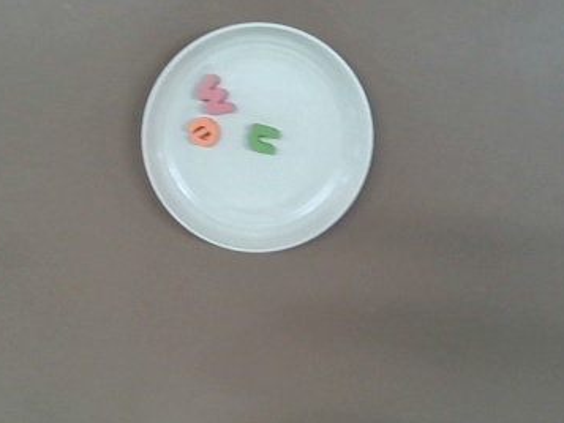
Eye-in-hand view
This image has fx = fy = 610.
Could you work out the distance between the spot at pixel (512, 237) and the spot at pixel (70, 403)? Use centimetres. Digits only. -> 46.6
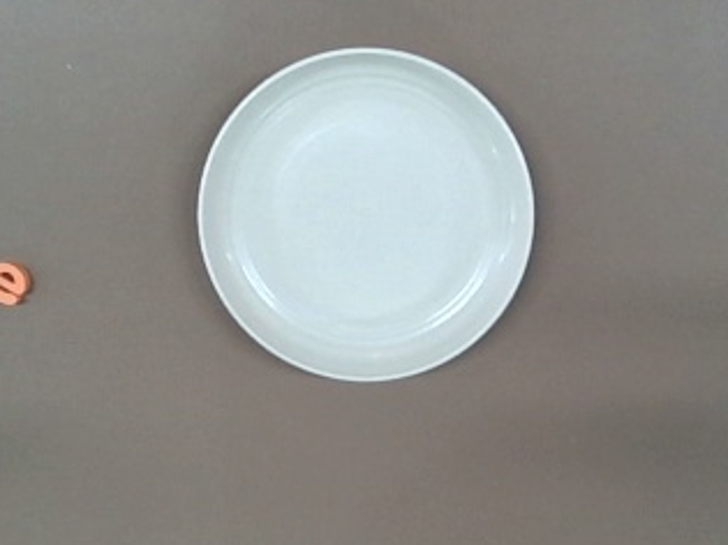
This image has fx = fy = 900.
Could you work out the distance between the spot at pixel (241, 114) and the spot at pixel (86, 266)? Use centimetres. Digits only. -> 14.1
